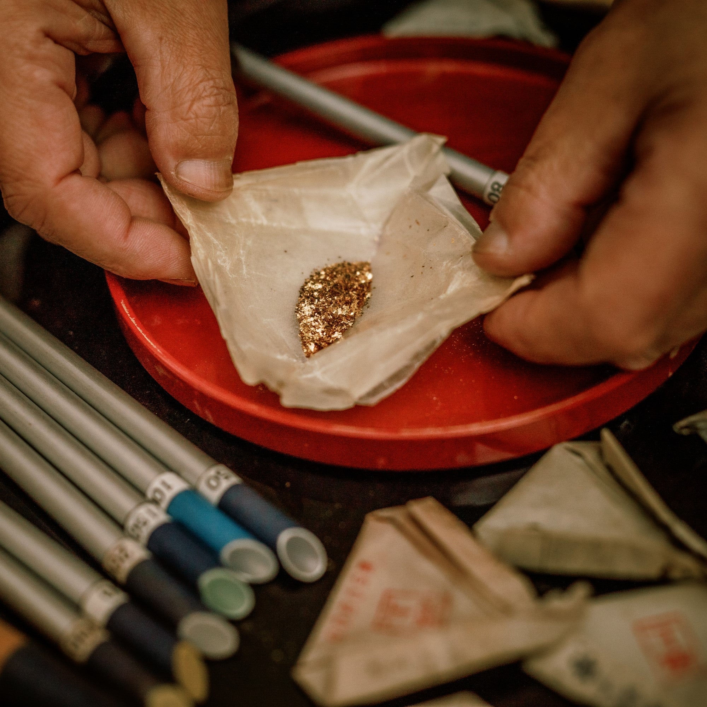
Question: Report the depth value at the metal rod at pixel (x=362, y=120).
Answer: Approximately 263 millimeters

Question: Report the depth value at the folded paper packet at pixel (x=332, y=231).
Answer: Approximately 245 millimeters

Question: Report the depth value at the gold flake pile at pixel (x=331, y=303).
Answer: Approximately 224 millimeters

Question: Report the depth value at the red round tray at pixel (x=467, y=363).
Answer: Approximately 213 millimeters

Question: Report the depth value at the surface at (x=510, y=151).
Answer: Approximately 271 millimeters

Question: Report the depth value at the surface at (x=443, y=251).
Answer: Approximately 226 millimeters

